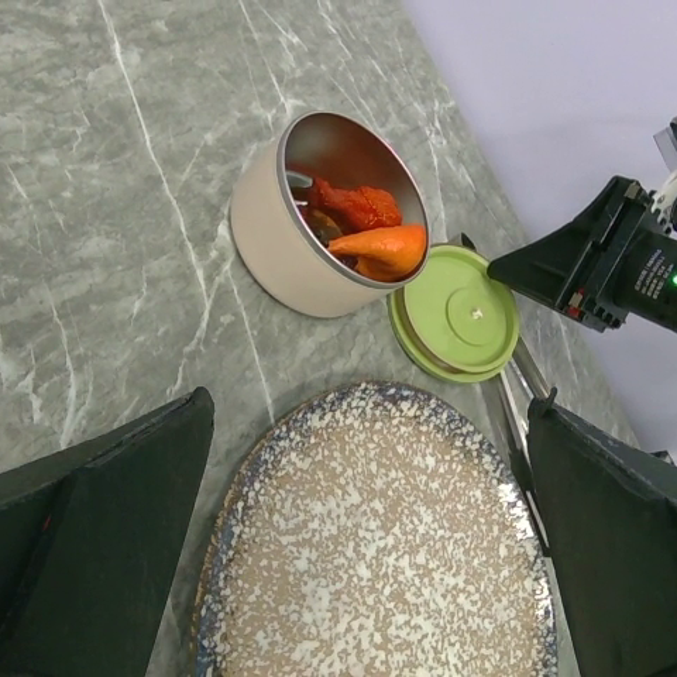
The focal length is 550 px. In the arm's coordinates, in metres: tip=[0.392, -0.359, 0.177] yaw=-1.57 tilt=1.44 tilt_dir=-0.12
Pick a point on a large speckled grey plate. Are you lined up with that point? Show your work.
Large speckled grey plate: pixel (374, 550)
Where the gripper would land if lowered straight down: (147, 502)
Offset right in the picture ≈ 0.134 m
Offset up in the picture ≈ -0.006 m
Picture right, in the arm's axes = (cos(yaw), sin(yaw)) = (cos(-1.57), sin(-1.57)) = (0.001, -1.000)
Picture up, in the arm's axes = (-sin(yaw), cos(yaw)) = (1.000, 0.001)
Move = offset right × picture right + offset up × picture up = 0.134 × (0.001, -1.000) + (-0.006) × (1.000, 0.001) = (-0.006, -0.134) m
Goal = tip + move = (0.392, -0.359) + (-0.006, -0.134) = (0.386, -0.493) m
Distance to move = √((-0.006)² + (-0.134)²) = 0.134 m
Lined up (within 0.02 m)? 0.134 ≥ 0.02, so no
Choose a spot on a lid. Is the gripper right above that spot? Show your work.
Lid: pixel (456, 325)
Where the gripper would land if lowered straight down: (147, 502)
Offset right in the picture ≈ 0.192 m
Offset up in the picture ≈ 0.163 m
Picture right, in the arm's axes = (cos(yaw), sin(yaw)) = (cos(-1.57), sin(-1.57)) = (0.001, -1.000)
Picture up, in the arm's axes = (-sin(yaw), cos(yaw)) = (1.000, 0.001)
Move = offset right × picture right + offset up × picture up = 0.192 × (0.001, -1.000) + 0.163 × (1.000, 0.001) = (0.163, -0.192) m
Goal = tip + move = (0.392, -0.359) + (0.163, -0.192) = (0.555, -0.551) m
Distance to move = √(0.163² + (-0.192)²) = 0.252 m
Lined up (within 0.02 m)? 0.252 ≥ 0.02, so no
